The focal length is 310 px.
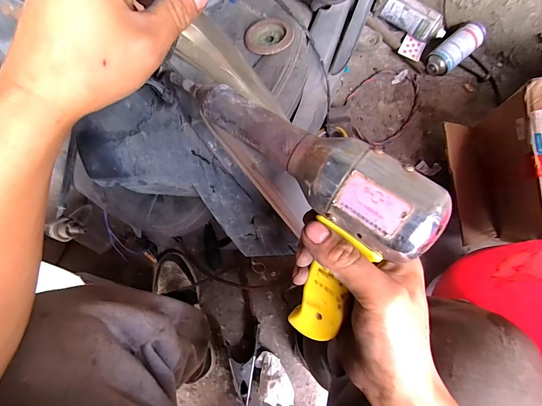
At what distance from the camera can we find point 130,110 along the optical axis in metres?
0.30

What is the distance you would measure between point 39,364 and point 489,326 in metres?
0.36

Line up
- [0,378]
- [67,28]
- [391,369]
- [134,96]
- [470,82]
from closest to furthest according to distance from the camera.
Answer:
[67,28] < [391,369] < [0,378] < [134,96] < [470,82]

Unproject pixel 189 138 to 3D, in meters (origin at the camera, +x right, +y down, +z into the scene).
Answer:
(-0.077, -0.061, 0.292)

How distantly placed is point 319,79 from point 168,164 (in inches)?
14.20

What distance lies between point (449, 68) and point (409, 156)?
0.732 ft

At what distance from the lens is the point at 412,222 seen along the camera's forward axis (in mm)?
169

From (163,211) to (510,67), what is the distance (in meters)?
0.87

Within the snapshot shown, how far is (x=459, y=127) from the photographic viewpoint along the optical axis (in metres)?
0.68

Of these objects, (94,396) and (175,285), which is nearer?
(94,396)

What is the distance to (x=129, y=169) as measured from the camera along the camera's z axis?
1.044ft

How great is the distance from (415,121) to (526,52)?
0.28 m

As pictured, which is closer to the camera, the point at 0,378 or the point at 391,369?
the point at 391,369

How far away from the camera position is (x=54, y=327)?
257 mm

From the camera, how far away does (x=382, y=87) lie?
0.78 m

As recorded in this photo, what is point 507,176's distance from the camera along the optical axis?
0.62 metres

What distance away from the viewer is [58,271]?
17.70 inches

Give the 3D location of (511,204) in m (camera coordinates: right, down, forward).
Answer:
(0.479, 0.004, 0.609)

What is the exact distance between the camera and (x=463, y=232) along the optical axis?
0.64m

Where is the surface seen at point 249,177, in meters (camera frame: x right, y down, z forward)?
(-0.021, -0.025, 0.297)

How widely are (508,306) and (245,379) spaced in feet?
1.67

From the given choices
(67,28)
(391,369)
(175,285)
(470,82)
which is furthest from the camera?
(470,82)

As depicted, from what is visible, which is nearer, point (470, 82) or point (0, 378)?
point (0, 378)
